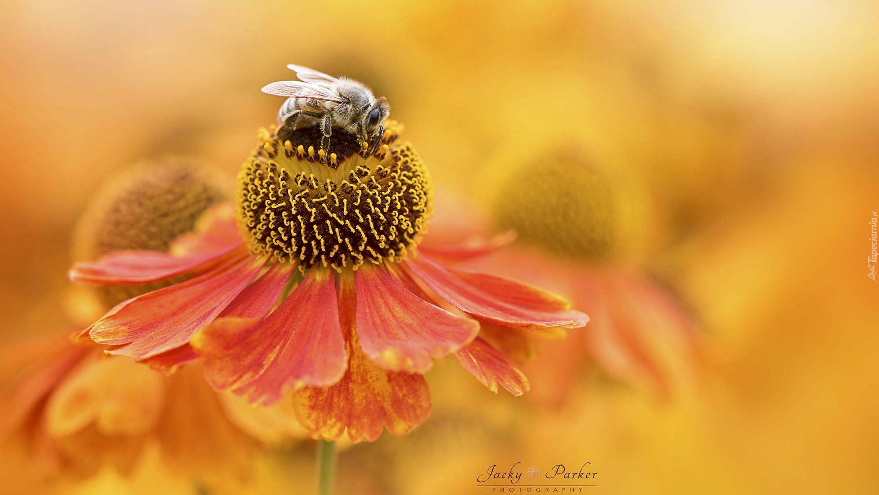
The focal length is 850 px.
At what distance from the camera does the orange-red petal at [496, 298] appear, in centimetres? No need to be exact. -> 9
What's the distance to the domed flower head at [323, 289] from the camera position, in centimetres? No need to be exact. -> 8
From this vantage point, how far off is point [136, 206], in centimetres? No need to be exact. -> 11
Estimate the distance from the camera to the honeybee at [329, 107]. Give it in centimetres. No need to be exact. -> 8
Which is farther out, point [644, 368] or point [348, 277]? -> point [644, 368]
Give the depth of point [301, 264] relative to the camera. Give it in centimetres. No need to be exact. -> 8
